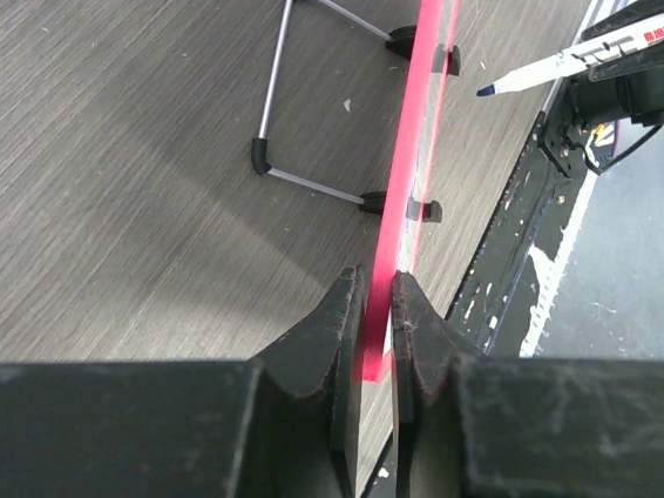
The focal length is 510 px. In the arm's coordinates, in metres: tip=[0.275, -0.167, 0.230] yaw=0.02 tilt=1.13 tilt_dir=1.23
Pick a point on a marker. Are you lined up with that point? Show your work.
Marker: at (650, 31)
Where the gripper would land, going straight down: (172, 285)
Error right in the image ≈ 0.102 m
Error up in the image ≈ 0.094 m
Image right, in the arm's axes = (cos(yaw), sin(yaw)) = (cos(0.02), sin(0.02)) = (1.000, 0.020)
Image up, in the arm's axes = (-sin(yaw), cos(yaw)) = (-0.020, 1.000)
Move = error right × image right + error up × image up = 0.102 × (1.000, 0.020) + 0.094 × (-0.020, 1.000) = (0.100, 0.096) m
Goal = tip + move = (0.275, -0.167) + (0.100, 0.096) = (0.375, -0.071) m
Length of the move = √(0.100² + 0.096²) = 0.139 m
Lined up (within 0.02 m)? 0.139 ≥ 0.02, so no
